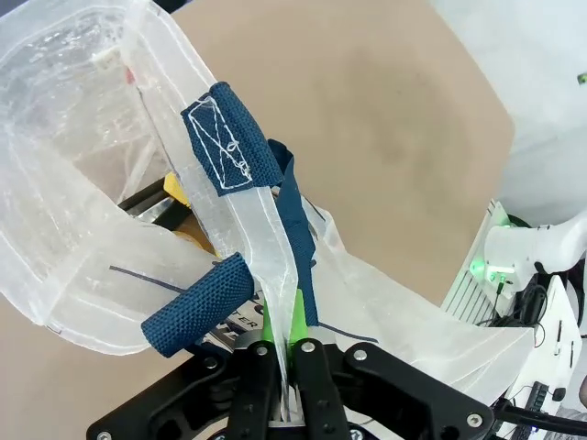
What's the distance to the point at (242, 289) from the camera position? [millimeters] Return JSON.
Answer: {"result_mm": 118}
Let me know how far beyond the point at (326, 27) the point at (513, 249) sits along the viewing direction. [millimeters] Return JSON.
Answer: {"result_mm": 239}
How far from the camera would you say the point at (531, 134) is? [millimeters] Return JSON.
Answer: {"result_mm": 828}
